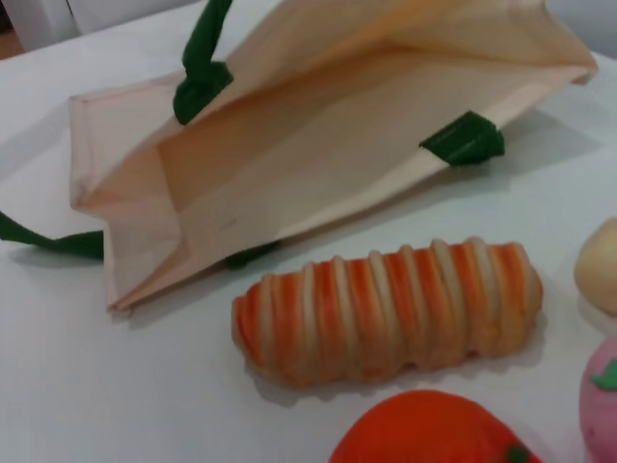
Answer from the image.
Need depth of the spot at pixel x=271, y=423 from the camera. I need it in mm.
254 millimetres.

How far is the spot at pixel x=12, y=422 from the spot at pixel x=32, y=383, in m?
0.02 metres.

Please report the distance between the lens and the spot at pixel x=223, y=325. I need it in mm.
305 millimetres.

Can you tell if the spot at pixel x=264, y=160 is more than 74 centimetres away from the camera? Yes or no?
No.

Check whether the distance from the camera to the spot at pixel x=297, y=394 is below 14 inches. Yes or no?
Yes.

